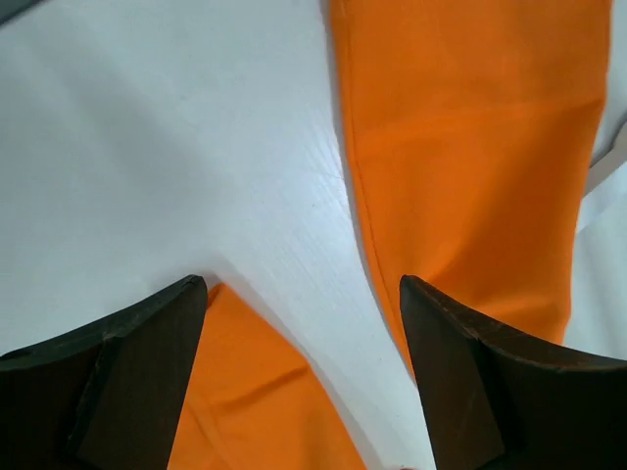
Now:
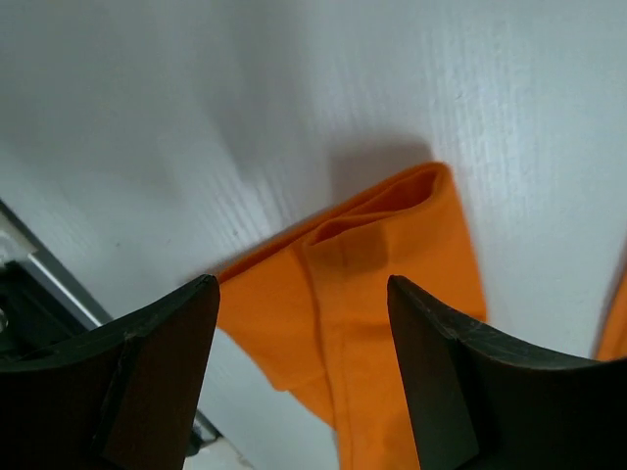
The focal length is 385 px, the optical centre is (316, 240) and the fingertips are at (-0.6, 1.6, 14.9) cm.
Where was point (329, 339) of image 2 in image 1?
[205, 421]
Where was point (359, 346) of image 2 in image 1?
[230, 418]
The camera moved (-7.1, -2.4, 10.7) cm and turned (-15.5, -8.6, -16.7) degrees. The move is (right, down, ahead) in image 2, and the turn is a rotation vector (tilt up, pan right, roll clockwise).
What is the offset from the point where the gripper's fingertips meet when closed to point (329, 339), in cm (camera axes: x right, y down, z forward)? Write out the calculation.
Same point in image 1: (205, 421)
Lens distortion: small
With the camera's turn undone = (205, 421) rotated by (15.5, 8.6, 16.7) degrees = (243, 276)
Shift in x = 243 - 329 = -86 px
Pixels from centre = 243 - 316 = -73 px
Depth = (focal length × move right - pixels from centre × move ahead) / shift = (385 × (-7.1) - (-73) × 10.7) / (-86) = (-2733.5 - (-781.1)) / (-86) = -1952.4 / (-86) = 22.7 cm
Right of the camera = (x - centre x) × depth / focal length = (329 - 316) × 22.7 / 385 = 0.8 cm
Down from the camera = (y - centre y) × depth / focal length = (339 - 240) × 22.7 / 385 = 5.8 cm
From the fingertips = (right, down, depth) - fingertips = (0.8, 5.8, 22.7) - (-0.6, 1.6, 14.9) = (1.4, 4.2, 7.8) cm
Between the fingers? no
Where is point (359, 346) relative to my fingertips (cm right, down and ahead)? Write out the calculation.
Same point in image 1: (230, 418)
Lens distortion: small
With the camera's turn undone = (230, 418) rotated by (15.5, 8.6, 16.7) degrees = (264, 281)
Shift in x = 264 - 359 = -95 px
Pixels from centre = 264 - 316 = -52 px
Depth = (focal length × move right - pixels from centre × move ahead) / shift = (385 × (-7.1) - (-52) × 10.7) / (-95) = (-2733.5 - (-556.4)) / (-95) = -2177.1 / (-95) = 22.9 cm
Right of the camera = (x - centre x) × depth / focal length = (359 - 316) × 22.9 / 385 = 2.6 cm
Down from the camera = (y - centre y) × depth / focal length = (346 - 240) × 22.9 / 385 = 6.3 cm
From the fingertips = (right, down, depth) - fingertips = (2.6, 6.3, 22.9) - (-0.6, 1.6, 14.9) = (3.2, 4.7, 8.0) cm
Between the fingers? no
